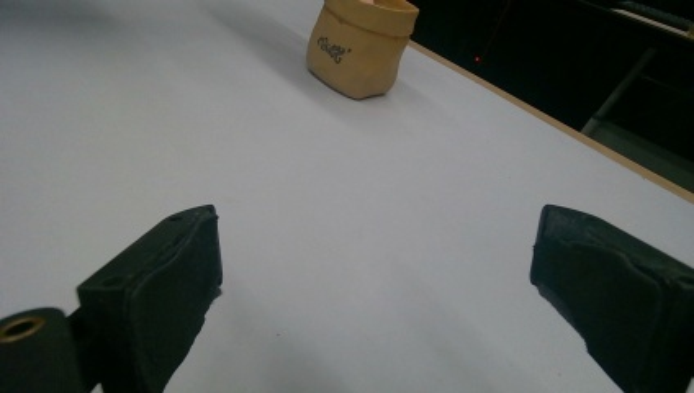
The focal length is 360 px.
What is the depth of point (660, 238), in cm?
26.4
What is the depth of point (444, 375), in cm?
14.0
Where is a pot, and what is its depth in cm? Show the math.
Pixel: (360, 45)
Endpoints: (315, 27), (400, 57)
Apparent size = √((400 − 315)² + (57 − 27)²) = 90 px
Actual size ≈ 7.7 cm
Depth = focal length × actual size ÷ apparent size = 360 × 7.7 ÷ 90 = 30.8 cm
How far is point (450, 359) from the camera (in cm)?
14.6
